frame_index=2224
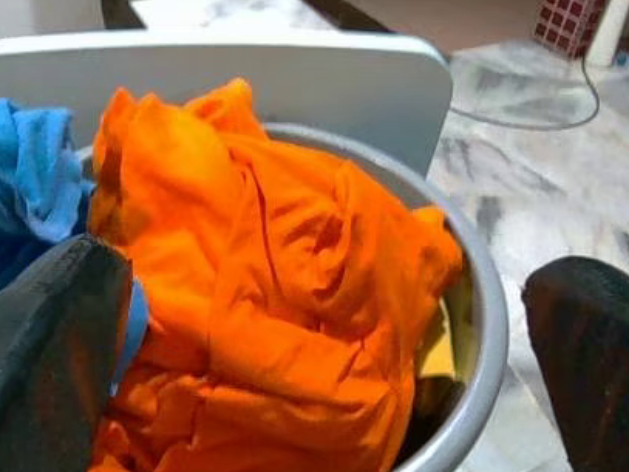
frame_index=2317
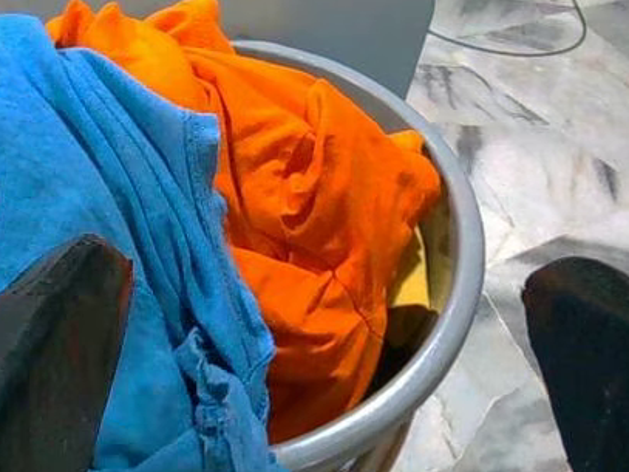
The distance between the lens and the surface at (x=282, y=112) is 0.309 m.
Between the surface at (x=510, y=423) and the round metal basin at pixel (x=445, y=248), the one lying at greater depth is the surface at (x=510, y=423).
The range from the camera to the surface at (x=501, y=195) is 1.223 m.
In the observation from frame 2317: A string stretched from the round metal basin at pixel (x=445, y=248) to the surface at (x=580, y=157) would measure 1.080 m.
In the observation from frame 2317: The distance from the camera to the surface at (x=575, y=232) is 1.173 m.
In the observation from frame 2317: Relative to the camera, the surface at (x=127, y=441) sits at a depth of 0.215 m.
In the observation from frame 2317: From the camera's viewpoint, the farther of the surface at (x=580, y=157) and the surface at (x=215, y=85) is the surface at (x=580, y=157).
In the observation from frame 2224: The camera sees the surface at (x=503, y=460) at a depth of 0.917 m.
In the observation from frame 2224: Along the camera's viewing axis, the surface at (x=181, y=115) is 0.356 m out.
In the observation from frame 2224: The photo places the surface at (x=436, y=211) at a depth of 0.409 m.
